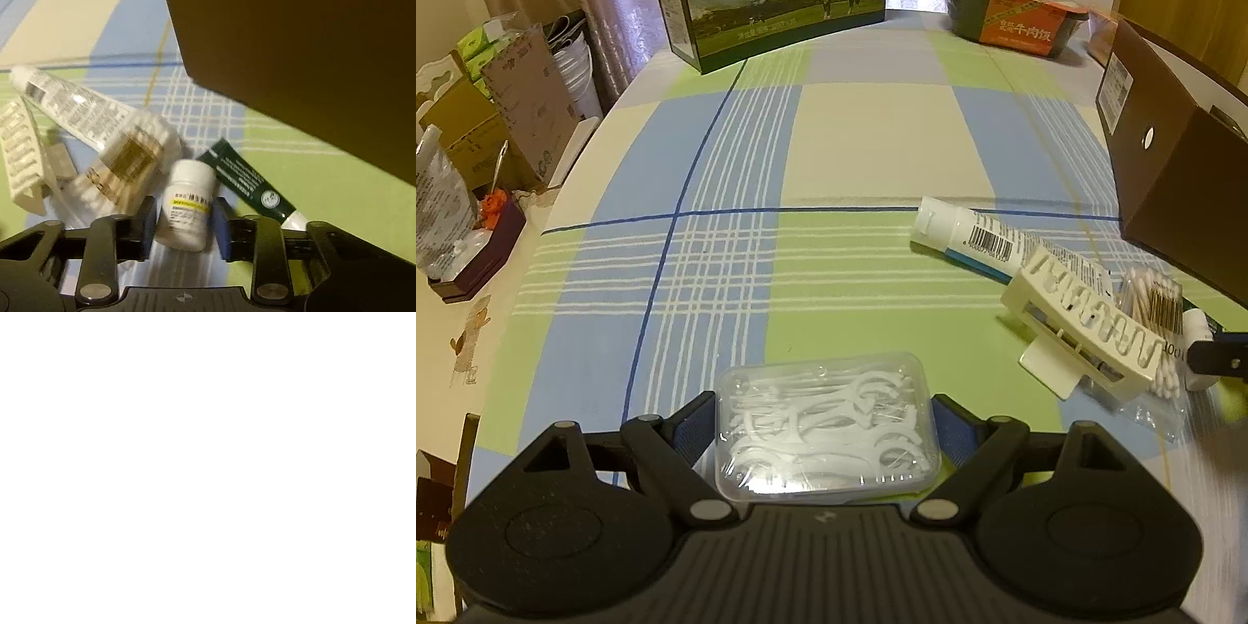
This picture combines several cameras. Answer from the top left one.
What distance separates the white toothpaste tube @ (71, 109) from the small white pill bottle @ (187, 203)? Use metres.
Roughly 0.124 meters
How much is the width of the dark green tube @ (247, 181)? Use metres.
Roughly 0.018 meters
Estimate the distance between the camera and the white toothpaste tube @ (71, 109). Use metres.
Roughly 0.221 meters
